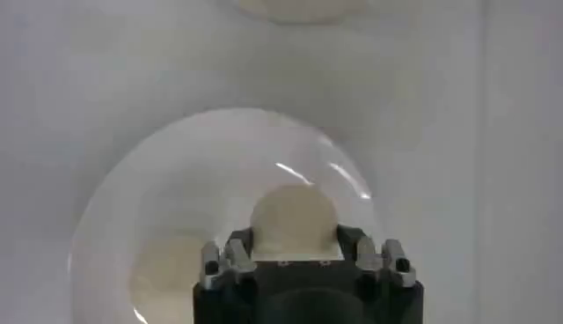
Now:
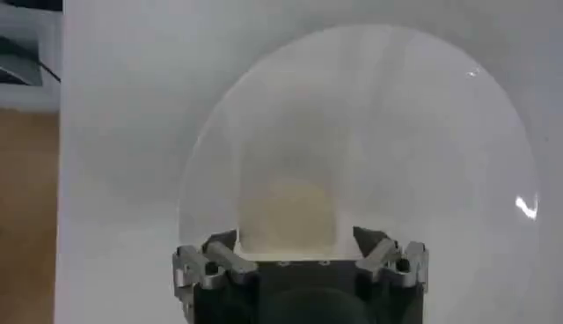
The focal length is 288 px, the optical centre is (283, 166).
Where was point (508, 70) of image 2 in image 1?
[354, 132]
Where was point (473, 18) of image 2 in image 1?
[323, 95]
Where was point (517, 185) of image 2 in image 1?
[365, 221]
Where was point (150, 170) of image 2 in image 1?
[46, 236]
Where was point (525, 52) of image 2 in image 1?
[365, 118]
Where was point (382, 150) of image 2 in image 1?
[254, 203]
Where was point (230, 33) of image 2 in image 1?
[118, 117]
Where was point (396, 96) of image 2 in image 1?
[262, 159]
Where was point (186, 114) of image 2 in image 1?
[79, 185]
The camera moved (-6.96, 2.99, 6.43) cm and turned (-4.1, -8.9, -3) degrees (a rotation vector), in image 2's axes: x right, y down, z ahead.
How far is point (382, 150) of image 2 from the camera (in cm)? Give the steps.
Match in image 1: (254, 203)
Lens distortion: small
With the camera's turn undone = (254, 203) rotated by (4.1, 8.9, 3) degrees = (298, 182)
Disparity in x = 298 - 382 = -84 px
Pixels from centre = 298 - 283 = 15 px
Depth = (focal length × move right - pixels from centre × move ahead) / disparity = (288 × (-6.96) - 15 × 6.43) / (-84) = (-2004.48 - 96.45) / (-84) = -2100.93 / (-84) = 25.0 cm
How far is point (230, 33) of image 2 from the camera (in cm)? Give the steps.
Match in image 1: (118, 117)
Lens distortion: small
With the camera's turn undone = (118, 117) rotated by (4.1, 8.9, 3) degrees = (174, 93)
Disparity in y = 93 - 33 = 60 px
Pixels from centre = 93 - 166 = -73 px
Depth = (focal length × move down - pixels from centre × move ahead) / disparity = (288 × 2.99 - (-73) × 6.43) / 60 = (861.12 - (-469.39)) / 60 = 1330.51 / 60 = 22.2 cm
